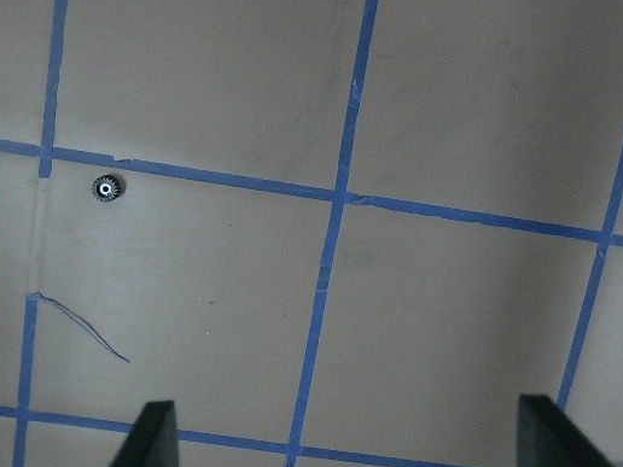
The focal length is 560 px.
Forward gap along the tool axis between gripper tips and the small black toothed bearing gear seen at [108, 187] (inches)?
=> 12.2 inches.
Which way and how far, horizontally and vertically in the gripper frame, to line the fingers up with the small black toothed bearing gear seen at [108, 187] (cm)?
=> Left: 17.3 centimeters; up: 4.1 centimeters.
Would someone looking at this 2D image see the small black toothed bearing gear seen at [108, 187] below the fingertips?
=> No.
